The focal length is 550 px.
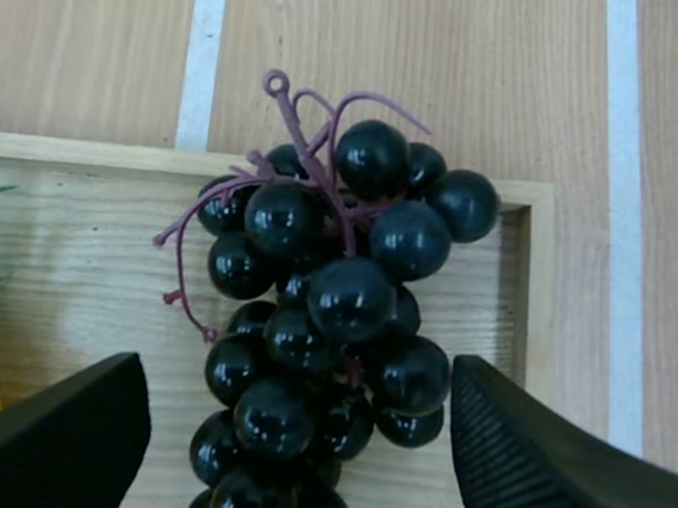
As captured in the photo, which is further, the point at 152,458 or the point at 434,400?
the point at 152,458

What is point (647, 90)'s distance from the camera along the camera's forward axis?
0.662 ft

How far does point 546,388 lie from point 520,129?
9.5 centimetres

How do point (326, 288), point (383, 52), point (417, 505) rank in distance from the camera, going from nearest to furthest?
1. point (326, 288)
2. point (417, 505)
3. point (383, 52)

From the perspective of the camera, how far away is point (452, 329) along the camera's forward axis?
18.8cm

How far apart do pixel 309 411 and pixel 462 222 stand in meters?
0.064

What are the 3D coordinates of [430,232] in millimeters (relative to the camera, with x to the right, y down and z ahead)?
(23, -6, 138)

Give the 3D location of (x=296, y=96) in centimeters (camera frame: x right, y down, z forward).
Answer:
(-1.6, -6.0, 20.4)

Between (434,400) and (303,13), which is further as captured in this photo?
(303,13)

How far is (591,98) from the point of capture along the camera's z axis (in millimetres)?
202

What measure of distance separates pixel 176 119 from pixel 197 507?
135mm

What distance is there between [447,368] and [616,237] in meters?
0.098

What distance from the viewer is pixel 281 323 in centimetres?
14.4

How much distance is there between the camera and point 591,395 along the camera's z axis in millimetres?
191

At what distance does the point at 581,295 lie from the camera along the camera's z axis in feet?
0.640

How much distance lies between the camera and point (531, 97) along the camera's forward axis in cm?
20.3

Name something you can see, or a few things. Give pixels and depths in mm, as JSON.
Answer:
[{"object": "grapes", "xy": [316, 337], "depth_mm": 142}]

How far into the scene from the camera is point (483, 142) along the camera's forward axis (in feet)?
0.664
